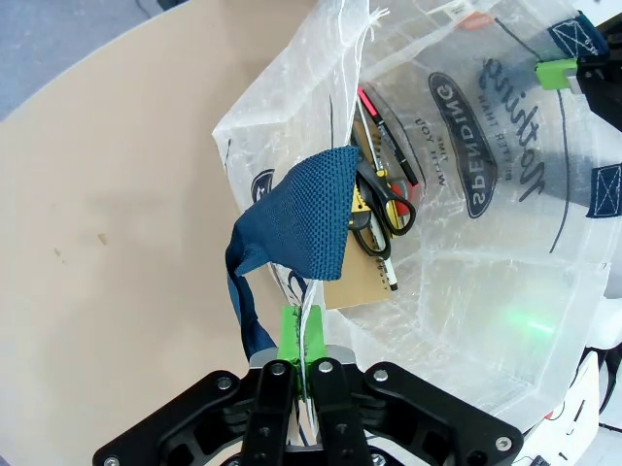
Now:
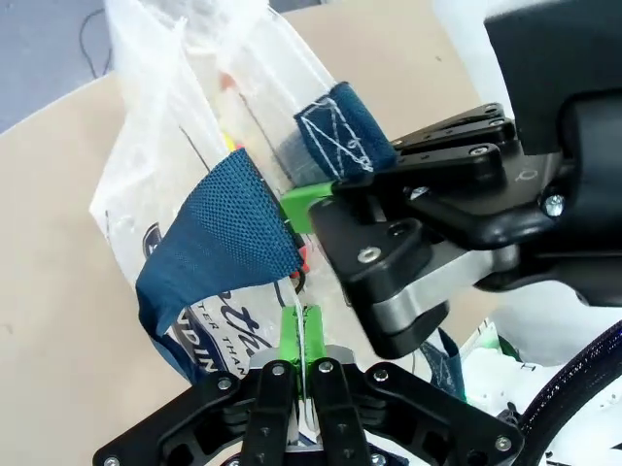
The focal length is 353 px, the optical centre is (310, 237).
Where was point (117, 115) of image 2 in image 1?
[219, 28]
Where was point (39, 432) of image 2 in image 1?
[127, 351]
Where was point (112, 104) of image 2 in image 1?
[213, 19]
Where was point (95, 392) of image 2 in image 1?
[196, 300]
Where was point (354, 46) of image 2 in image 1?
out of view
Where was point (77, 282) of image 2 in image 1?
[182, 184]
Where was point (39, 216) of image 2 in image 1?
[141, 123]
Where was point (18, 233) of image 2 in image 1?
[118, 140]
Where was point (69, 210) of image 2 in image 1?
[174, 115]
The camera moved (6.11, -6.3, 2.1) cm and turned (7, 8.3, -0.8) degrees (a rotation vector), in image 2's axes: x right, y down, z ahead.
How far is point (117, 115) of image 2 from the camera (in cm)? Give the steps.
Same point in image 1: (219, 28)
Lens distortion: too large to triangulate
Depth ≈ 33.2 cm
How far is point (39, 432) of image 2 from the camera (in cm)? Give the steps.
Same point in image 1: (127, 351)
Lens distortion: too large to triangulate
Depth ≈ 27.4 cm
